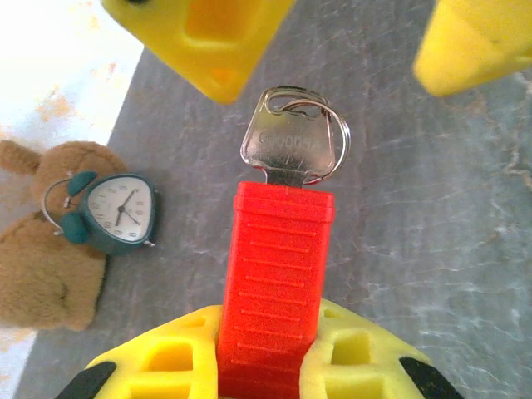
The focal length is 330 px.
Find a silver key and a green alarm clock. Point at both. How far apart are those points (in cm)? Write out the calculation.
Silver key: at (287, 143), depth ≈ 7.9 cm
Green alarm clock: at (113, 218), depth ≈ 35.4 cm
Offset across the image ≈ 17.1 cm
Depth offset = 35.4 − 7.9 = 27.5 cm
Straight-line distance = √(offset across the image² + depth offset²) = √(17.1² + 27.5²) = 32.4 cm
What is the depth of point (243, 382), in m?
0.07
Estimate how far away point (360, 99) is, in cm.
25.6
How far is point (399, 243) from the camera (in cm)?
20.7
